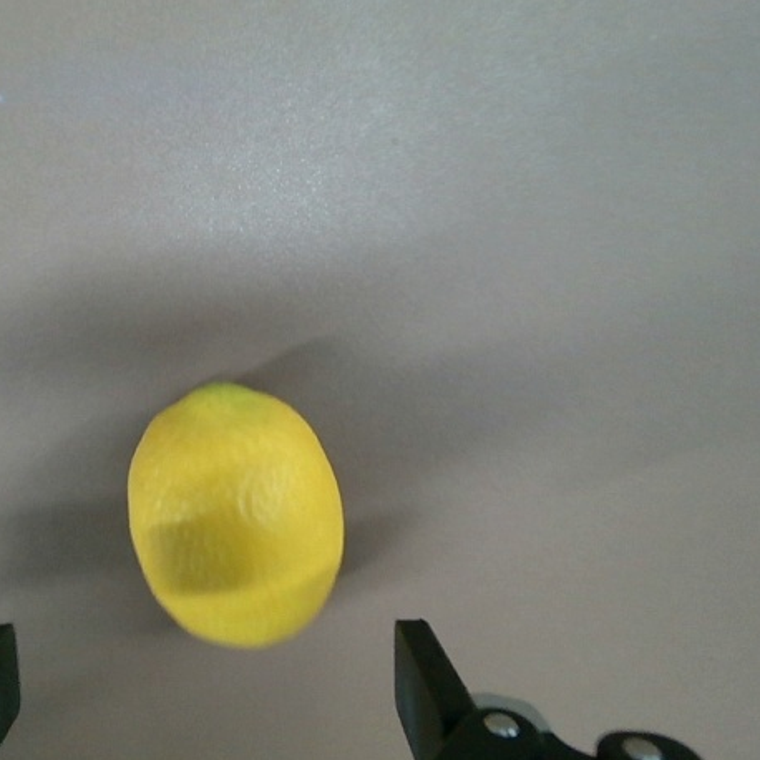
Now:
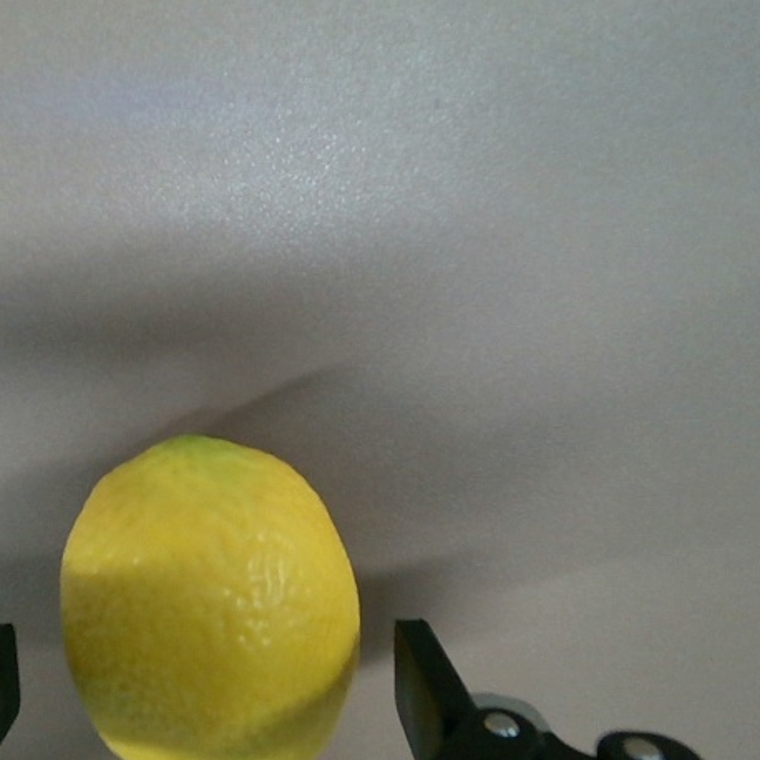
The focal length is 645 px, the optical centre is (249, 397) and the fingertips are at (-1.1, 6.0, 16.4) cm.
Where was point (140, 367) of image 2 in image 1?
[174, 344]
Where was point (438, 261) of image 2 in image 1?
[400, 258]
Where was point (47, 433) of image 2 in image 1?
[102, 396]
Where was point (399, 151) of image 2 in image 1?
[367, 176]
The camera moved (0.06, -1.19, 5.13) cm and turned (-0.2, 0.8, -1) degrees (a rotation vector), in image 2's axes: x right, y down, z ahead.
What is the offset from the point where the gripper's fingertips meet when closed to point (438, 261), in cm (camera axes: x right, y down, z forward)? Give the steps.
Match in image 1: (400, 258)
Lens distortion: small
With the camera's turn undone = (400, 258) rotated by (0.2, -0.8, 1) degrees = (393, 259)
Disparity in x = 393 - 438 = -45 px
Pixels from centre = 393 - 249 = 144 px
Depth = (focal length * move right - pixels from centre * move ahead) / disparity = (645 * 0.06 - 144 * 5.13) / (-45) = (38.7 - 738.72) / (-45) = -700.02 / (-45) = 15.6 cm
Right of the camera = (x - centre x) * depth / focal length = (438 - 249) * 15.6 / 645 = 4.6 cm
Down from the camera = (y - centre y) * depth / focal length = (261 - 397) * 15.6 / 645 = -3.3 cm
Offset = (right, down, depth) - fingertips = (4.6, -3.3, 15.6) - (-1.1, 6.0, 16.4) = (5.7, -9.3, -0.8) cm
Would closing now pinch that exact spot? no
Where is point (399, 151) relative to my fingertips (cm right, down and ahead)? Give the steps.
Match in image 1: (367, 176)
Lens distortion: small
With the camera's turn undone = (367, 176) rotated by (0.2, -0.8, 1) degrees = (362, 176)
Disparity in x = 362 - 399 = -37 px
Pixels from centre = 362 - 249 = 113 px
Depth = (focal length * move right - pixels from centre * move ahead) / disparity = (645 * 0.06 - 113 * 5.13) / (-37) = (38.7 - 579.69) / (-37) = -540.99 / (-37) = 14.6 cm
Right of the camera = (x - centre x) * depth / focal length = (399 - 249) * 14.6 / 645 = 3.4 cm
Down from the camera = (y - centre y) * depth / focal length = (151 - 397) * 14.6 / 645 = -5.6 cm
Offset = (right, down, depth) - fingertips = (3.4, -5.6, 14.6) - (-1.1, 6.0, 16.4) = (4.5, -11.6, -1.8) cm
Would closing now pinch that exact spot? no
